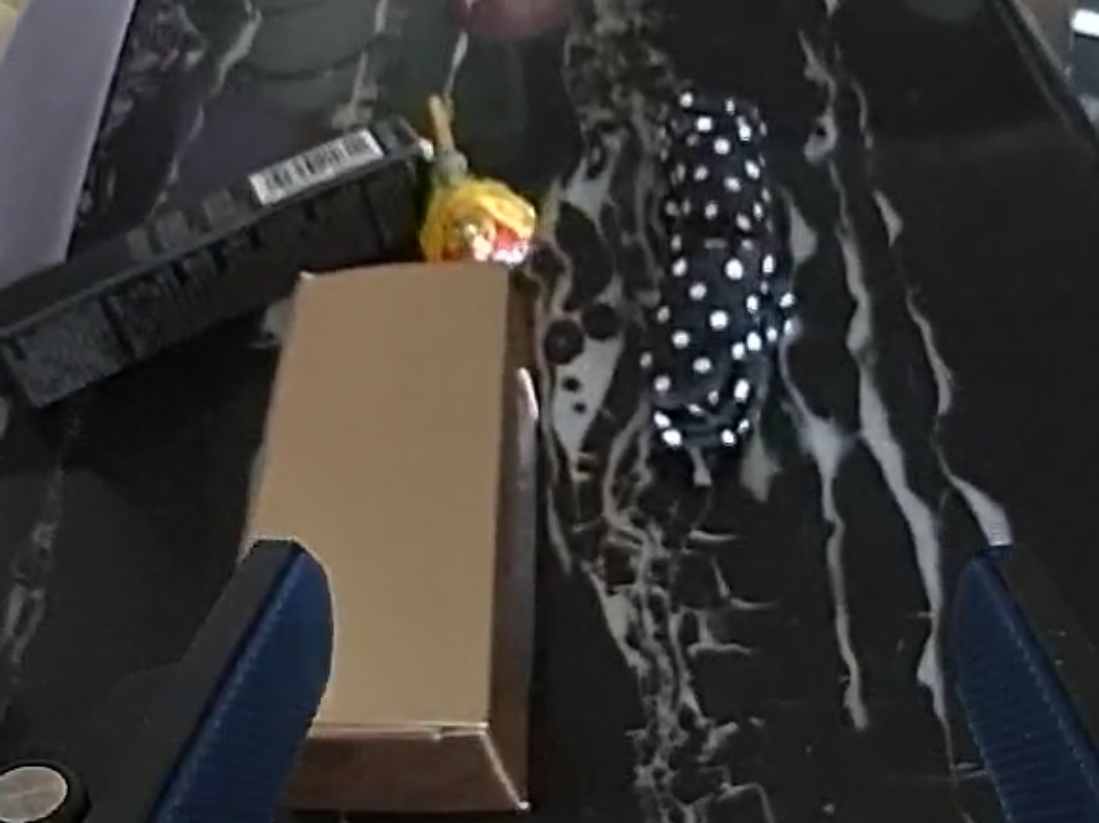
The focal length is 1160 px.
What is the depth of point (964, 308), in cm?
26.1
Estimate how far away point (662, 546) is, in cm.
22.1
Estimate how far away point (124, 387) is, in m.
0.260
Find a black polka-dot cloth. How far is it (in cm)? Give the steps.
Pixel: (722, 304)
Endpoints: (663, 278), (789, 284)
Apparent size = √((789 − 663)² + (284 − 278)²) = 126 px
Physical size ≈ 2.7 cm
Distance from the camera = focal length × physical size ÷ apparent size = 1160 × 2.7 ÷ 126 = 24.9 cm
